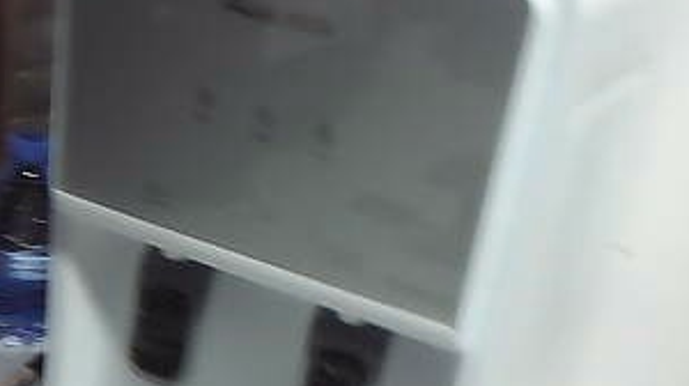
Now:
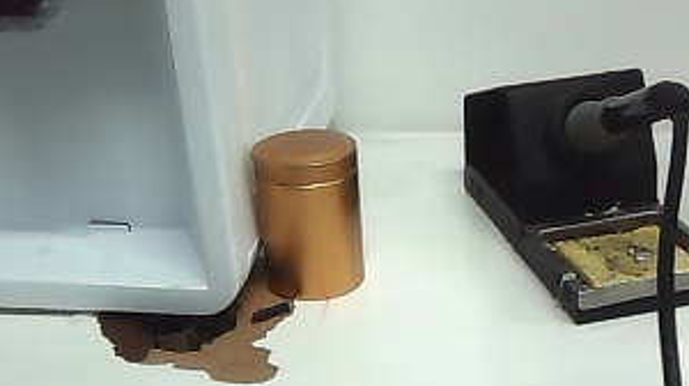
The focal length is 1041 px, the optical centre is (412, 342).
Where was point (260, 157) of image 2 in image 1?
out of view
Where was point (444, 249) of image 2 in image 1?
out of view
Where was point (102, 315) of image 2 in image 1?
out of view
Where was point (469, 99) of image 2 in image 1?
out of view
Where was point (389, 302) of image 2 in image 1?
out of view
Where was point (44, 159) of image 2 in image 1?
out of view
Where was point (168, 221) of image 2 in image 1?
out of view
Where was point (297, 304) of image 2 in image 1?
out of view
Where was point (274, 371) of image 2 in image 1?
out of view
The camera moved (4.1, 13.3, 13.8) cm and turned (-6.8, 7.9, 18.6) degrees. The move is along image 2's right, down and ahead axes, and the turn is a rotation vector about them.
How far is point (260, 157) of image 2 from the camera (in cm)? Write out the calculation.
Match in image 1: out of view, so can't triangulate
Depth ≈ 44.6 cm
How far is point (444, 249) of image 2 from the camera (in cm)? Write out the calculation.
Match in image 1: out of view, so can't triangulate
Depth ≈ 50.8 cm
